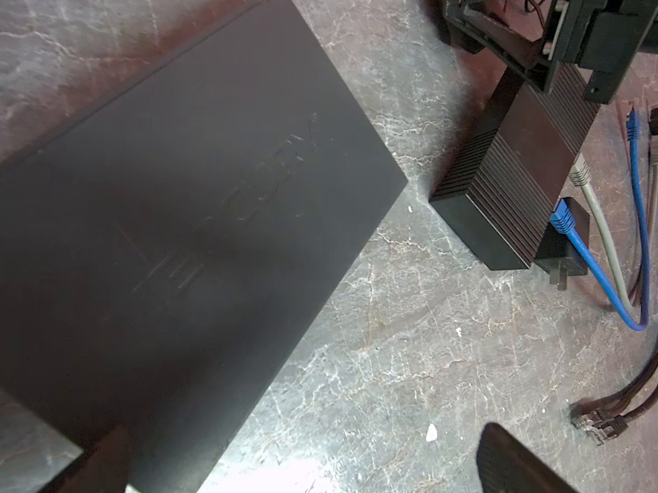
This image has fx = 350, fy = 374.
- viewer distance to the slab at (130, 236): 0.104 m
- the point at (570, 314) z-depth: 0.325 m
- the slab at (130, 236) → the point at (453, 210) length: 0.181 m
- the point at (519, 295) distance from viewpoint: 0.279 m
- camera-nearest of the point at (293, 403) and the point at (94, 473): the point at (94, 473)
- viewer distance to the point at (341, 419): 0.174 m
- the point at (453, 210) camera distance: 0.222 m
